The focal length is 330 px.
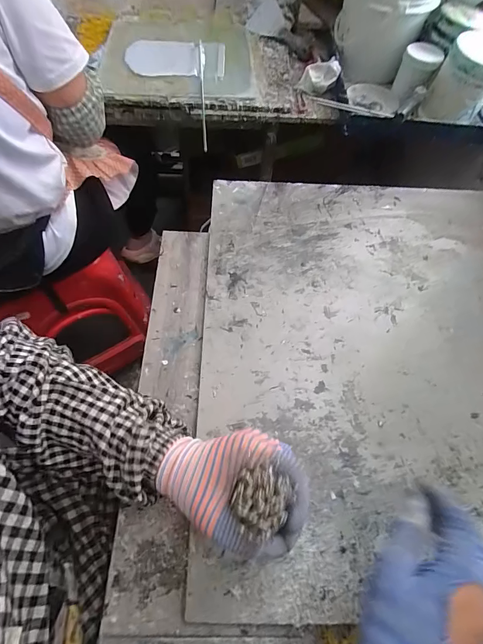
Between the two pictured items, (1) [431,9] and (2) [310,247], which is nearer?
(2) [310,247]

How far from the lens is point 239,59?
77.0 cm

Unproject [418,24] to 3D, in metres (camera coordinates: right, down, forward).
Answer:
(0.342, -0.575, 0.622)

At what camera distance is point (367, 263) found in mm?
513

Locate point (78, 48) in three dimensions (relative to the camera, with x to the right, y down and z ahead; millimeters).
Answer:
(-223, -374, 441)

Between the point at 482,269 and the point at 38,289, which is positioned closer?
the point at 482,269

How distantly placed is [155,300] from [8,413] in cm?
22.4

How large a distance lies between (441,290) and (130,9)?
2.900 ft

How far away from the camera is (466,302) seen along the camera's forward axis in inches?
19.16

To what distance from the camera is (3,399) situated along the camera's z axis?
1.019ft

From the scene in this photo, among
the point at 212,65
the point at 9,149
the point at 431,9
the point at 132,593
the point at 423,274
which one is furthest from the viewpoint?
the point at 212,65

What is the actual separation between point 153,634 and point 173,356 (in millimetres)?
281

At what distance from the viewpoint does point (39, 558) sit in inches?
12.27

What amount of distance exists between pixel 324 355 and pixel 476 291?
25.7cm

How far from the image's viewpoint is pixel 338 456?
39.6 cm

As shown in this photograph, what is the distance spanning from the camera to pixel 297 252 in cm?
51.8

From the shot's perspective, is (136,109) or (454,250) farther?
(136,109)

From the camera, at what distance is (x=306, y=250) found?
521 millimetres

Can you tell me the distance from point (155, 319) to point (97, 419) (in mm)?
189

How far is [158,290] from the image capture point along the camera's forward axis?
0.488 meters

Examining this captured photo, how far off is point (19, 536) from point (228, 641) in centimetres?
21.9

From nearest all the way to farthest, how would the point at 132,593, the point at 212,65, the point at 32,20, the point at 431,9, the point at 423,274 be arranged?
the point at 132,593, the point at 32,20, the point at 423,274, the point at 431,9, the point at 212,65

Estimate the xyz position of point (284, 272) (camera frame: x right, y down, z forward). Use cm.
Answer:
(6.5, -7.5, 50.2)
